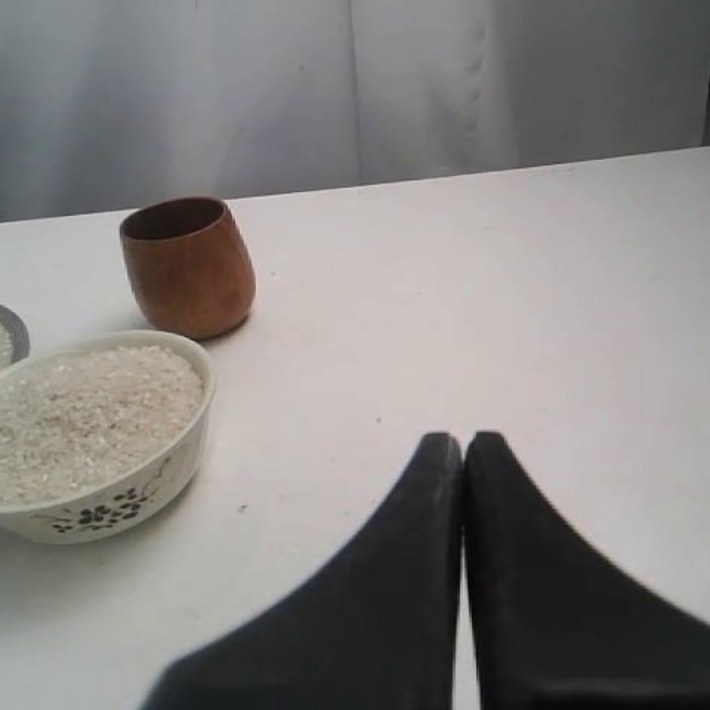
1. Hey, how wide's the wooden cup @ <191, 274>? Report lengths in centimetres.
About 7.0 centimetres across.
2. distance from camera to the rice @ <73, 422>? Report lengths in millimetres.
Maybe 327 millimetres.
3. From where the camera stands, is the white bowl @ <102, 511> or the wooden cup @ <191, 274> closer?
The white bowl.
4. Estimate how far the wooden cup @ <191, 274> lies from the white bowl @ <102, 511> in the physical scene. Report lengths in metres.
Estimated: 0.169 metres.
